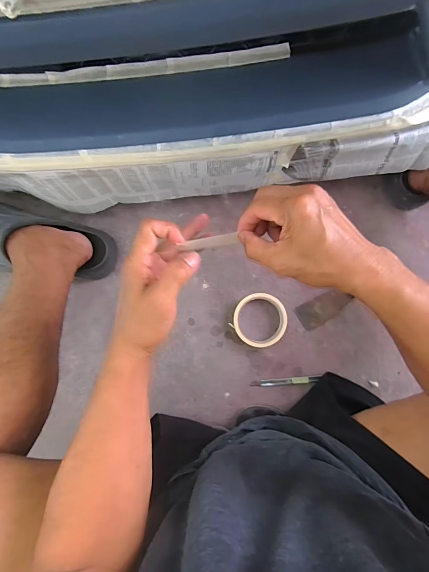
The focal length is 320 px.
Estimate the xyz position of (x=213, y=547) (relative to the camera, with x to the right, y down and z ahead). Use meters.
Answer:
(-0.001, 0.197, 0.244)

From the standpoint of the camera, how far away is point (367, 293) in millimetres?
284

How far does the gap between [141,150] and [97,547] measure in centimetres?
41.3

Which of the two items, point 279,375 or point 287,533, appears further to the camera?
point 279,375

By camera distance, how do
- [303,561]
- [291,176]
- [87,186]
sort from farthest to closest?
1. [291,176]
2. [87,186]
3. [303,561]

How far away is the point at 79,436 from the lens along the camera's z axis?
293 mm

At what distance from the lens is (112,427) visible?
0.957 ft

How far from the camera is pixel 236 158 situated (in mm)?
443

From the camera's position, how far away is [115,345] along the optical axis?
0.30 meters

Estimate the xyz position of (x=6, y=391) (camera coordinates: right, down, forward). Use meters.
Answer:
(-0.239, 0.121, 0.371)

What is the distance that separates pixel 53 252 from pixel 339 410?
49.4 centimetres

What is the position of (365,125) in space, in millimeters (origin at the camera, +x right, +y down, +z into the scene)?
(194, -207, 416)

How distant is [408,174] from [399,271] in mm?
382

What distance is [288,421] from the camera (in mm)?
483

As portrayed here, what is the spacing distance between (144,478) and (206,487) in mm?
61

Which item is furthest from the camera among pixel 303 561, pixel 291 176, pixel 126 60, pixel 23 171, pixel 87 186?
pixel 291 176

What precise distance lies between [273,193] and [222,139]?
0.15m

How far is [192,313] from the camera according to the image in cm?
60.0

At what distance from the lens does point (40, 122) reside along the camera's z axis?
1.394ft

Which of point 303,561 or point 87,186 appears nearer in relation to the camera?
point 303,561

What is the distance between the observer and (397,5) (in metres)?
0.26

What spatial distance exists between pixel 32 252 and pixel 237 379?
0.39 meters
